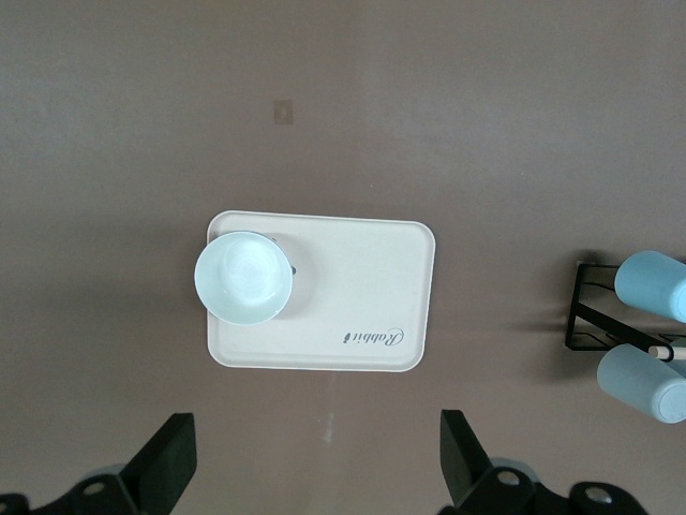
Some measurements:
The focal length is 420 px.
[request] Turn the photo upside down with a half-turn. Is the light blue cup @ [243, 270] then to the left or right of the light blue tumbler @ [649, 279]?
[reply] right
[request] If you subtract the horizontal image position of the light blue cup from that of the light blue tumbler, measured from the left edge, is the result positive?
[reply] yes
